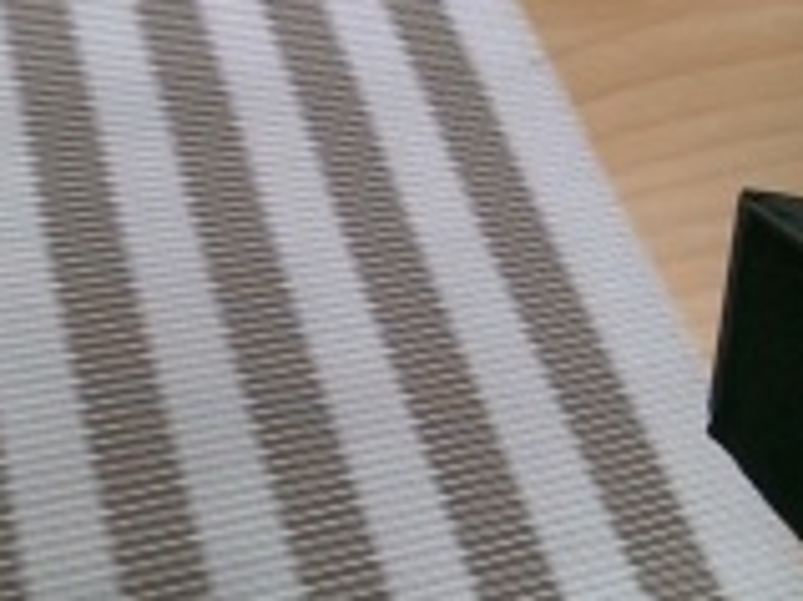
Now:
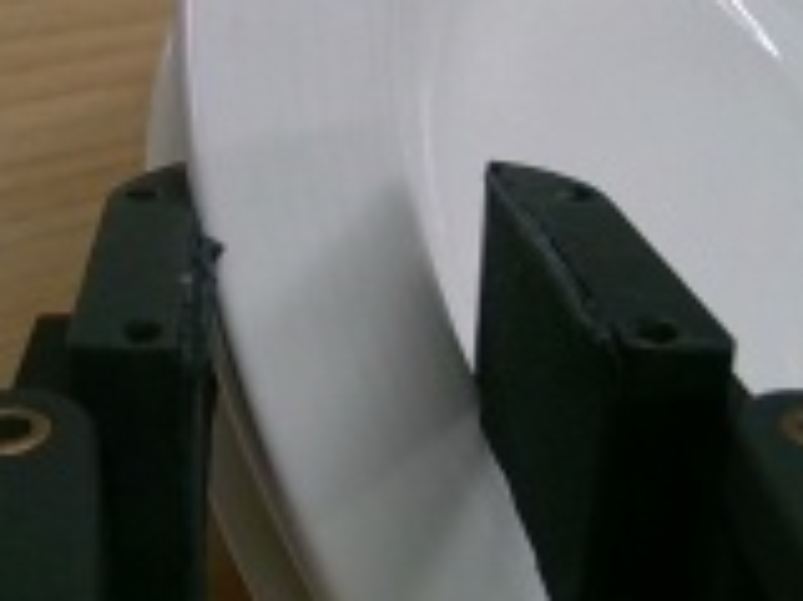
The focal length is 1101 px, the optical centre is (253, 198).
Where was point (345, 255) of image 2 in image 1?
out of view
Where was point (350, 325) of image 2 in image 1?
out of view
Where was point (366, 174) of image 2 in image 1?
out of view
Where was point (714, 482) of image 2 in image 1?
on the gripper
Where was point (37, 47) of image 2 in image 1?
out of view
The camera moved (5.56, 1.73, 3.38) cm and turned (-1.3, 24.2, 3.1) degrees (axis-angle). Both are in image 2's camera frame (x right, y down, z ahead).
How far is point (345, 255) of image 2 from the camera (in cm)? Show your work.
Same point in image 1: out of view, so can't triangulate
Depth ≈ 9.6 cm
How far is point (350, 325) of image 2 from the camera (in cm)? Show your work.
Same point in image 1: out of view, so can't triangulate
Depth ≈ 9.4 cm
